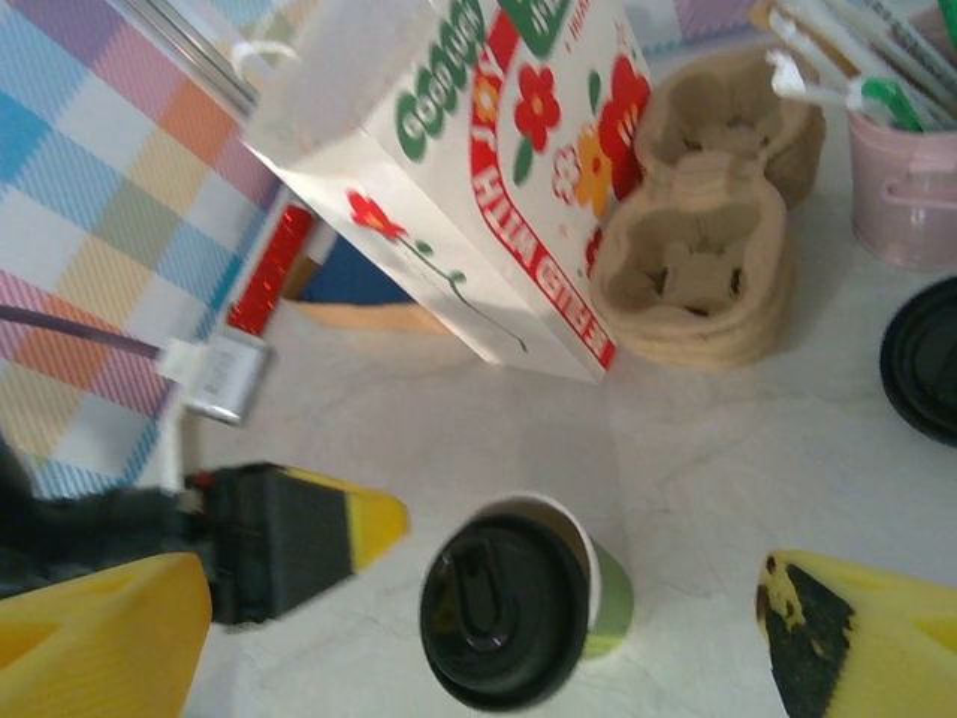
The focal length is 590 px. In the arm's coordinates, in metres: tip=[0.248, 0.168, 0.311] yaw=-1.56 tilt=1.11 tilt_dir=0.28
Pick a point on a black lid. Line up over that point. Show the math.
Black lid: pixel (503, 612)
Spot straight below the gripper: (755, 695)
Offset right in the image ≈ -0.083 m
Offset up in the image ≈ 0.030 m
Image right, in the arm's axes = (cos(yaw), sin(yaw)) = (cos(-1.56), sin(-1.56)) = (0.011, -1.000)
Image up, in the arm's axes = (-sin(yaw), cos(yaw)) = (1.000, 0.011)
Move = offset right × image right + offset up × image up = -0.083 × (0.011, -1.000) + 0.030 × (1.000, 0.011) = (0.029, 0.083) m
New position = tip + move = (0.248, 0.168) + (0.029, 0.083) = (0.277, 0.251) m
Length of the move = √(0.029² + 0.083²) = 0.088 m
Lined up before moving (within 0.02 m)? 0.088 ≥ 0.02, so no
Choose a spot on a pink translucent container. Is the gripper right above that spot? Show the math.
Pink translucent container: pixel (905, 171)
Spot straight below the gripper: (755, 695)
Offset right in the image ≈ 0.143 m
Offset up in the image ≈ 0.222 m
Image right, in the arm's axes = (cos(yaw), sin(yaw)) = (cos(-1.56), sin(-1.56)) = (0.011, -1.000)
Image up, in the arm's axes = (-sin(yaw), cos(yaw)) = (1.000, 0.011)
Move = offset right × image right + offset up × image up = 0.143 × (0.011, -1.000) + 0.222 × (1.000, 0.011) = (0.224, -0.141) m
New position = tip + move = (0.248, 0.168) + (0.224, -0.141) = (0.472, 0.027) m
Length of the move = √(0.224² + (-0.141)²) = 0.265 m
Lined up (within 0.02 m)? 0.265 ≥ 0.02, so no
